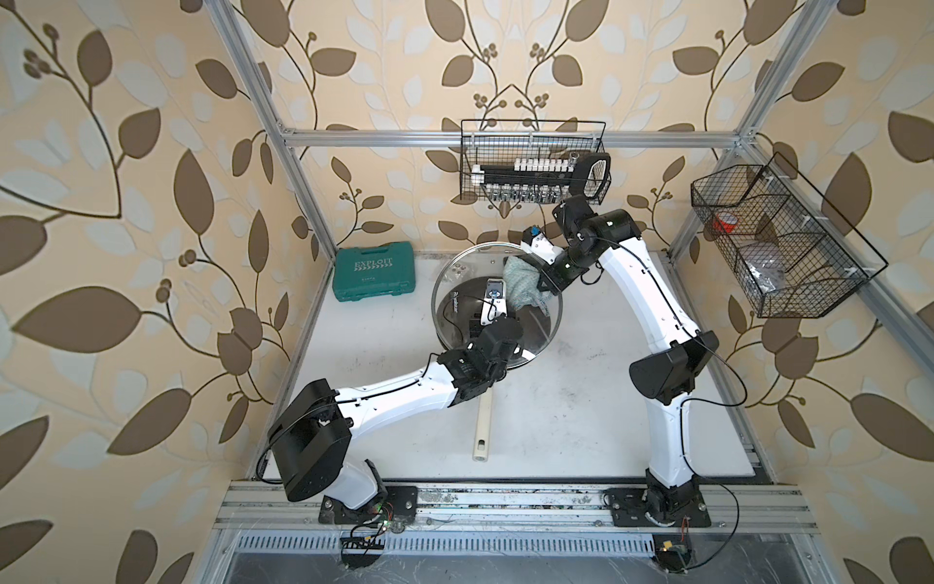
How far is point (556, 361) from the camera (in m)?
0.980
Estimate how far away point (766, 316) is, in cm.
87.6
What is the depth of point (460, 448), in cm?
83.4
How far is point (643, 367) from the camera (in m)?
0.568
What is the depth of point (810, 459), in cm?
75.5
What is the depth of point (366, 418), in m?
0.455
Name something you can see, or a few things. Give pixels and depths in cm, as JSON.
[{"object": "frying pan cream handle", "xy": [485, 406], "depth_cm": 78.9}, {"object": "green tool case", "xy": [388, 267], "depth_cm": 112.5}, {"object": "clear plastic bag", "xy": [769, 274], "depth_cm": 73.7}, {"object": "aluminium front rail", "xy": [249, 505], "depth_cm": 76.5}, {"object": "black socket holder tool", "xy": [583, 176], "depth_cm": 85.1}]
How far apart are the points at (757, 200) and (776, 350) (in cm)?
36.0
